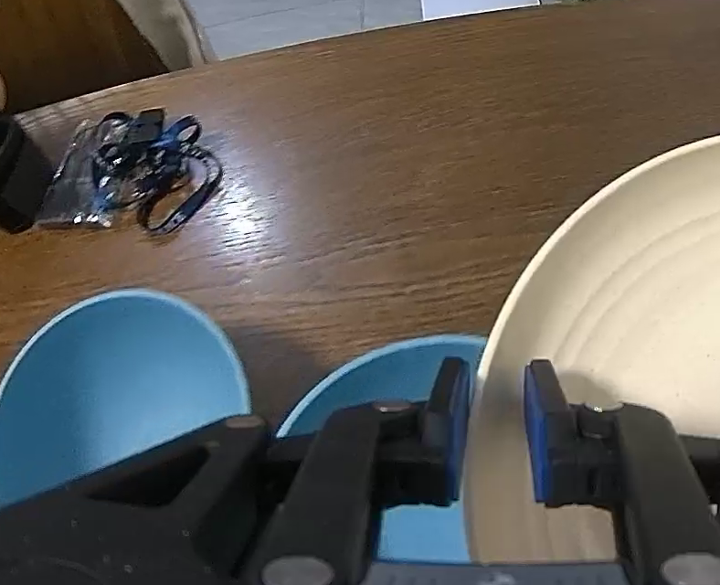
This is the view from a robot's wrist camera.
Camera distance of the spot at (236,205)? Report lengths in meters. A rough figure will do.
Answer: 0.45 meters
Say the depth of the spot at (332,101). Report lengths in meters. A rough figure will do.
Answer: 0.48 meters
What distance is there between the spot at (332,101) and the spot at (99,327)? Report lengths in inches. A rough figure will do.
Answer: 9 inches
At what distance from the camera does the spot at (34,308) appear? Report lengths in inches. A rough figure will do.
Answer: 17 inches
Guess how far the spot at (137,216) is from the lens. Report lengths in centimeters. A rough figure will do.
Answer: 46 centimeters
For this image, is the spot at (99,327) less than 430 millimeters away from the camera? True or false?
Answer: true
